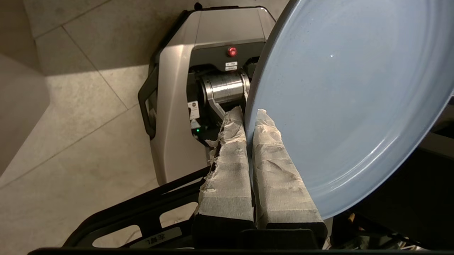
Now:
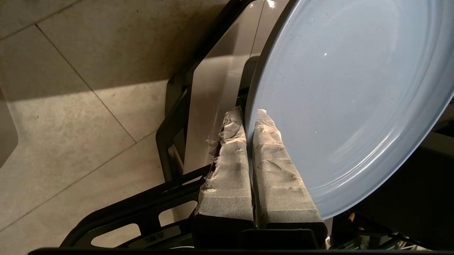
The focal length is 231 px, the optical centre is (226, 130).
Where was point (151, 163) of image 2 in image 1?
[140, 126]
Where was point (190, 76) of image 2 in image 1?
[157, 58]
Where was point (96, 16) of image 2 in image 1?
[100, 20]
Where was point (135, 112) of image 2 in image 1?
[127, 87]
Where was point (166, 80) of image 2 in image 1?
[148, 64]
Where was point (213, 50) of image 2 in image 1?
[170, 42]
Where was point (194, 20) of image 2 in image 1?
[167, 22]
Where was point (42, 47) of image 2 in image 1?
[65, 40]
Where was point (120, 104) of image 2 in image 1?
[117, 81]
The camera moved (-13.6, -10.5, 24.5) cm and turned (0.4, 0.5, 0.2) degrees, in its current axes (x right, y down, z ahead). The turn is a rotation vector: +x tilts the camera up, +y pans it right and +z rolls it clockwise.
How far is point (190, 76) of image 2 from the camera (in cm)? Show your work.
In image 1: (157, 58)
Lens distortion: small
Without the rotation = (157, 58) rotated by (-0.4, -0.5, -0.2) degrees = (155, 60)
Shift in x = 155 - 190 = -35 px
Pixels from centre = 155 - 226 = -71 px
Depth = (focal length * move right - pixels from centre * move ahead) / shift = (231 * (-13.6) - (-71) * 24.5) / (-35) = (-3141.6 - (-1739.5)) / (-35) = -1402.1 / (-35) = 40.1 cm
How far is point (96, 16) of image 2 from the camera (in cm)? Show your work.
In image 1: (100, 20)
Lens distortion: small
Without the rotation = (100, 20) rotated by (-0.4, -0.5, -0.2) degrees = (97, 22)
Shift in y = 22 - 16 = 6 px, too small to triangulate
Depth by eye ~ 47.7 cm
